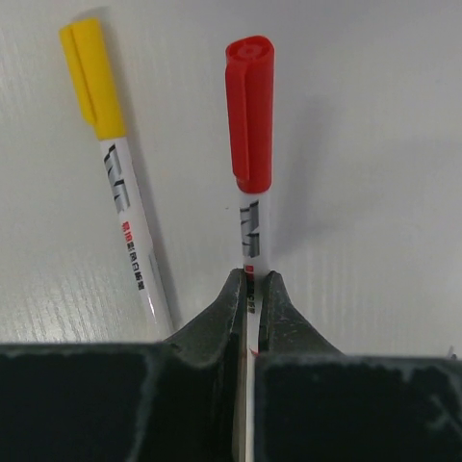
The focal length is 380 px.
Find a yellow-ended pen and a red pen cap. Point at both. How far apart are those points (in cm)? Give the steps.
Yellow-ended pen: pixel (81, 38), depth: about 12.8 cm
Red pen cap: pixel (250, 57), depth: about 8.8 cm
Difference in the image plane: about 6.7 cm
Depth difference = 12.8 - 8.8 = 4.0 cm
Straight-line distance = sqrt(difference in the image plane^2 + depth difference^2) = sqrt(6.7^2 + 4.0^2) = 7.8 cm
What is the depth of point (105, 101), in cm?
13.6
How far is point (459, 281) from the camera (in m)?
0.20
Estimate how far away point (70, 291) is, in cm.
15.9
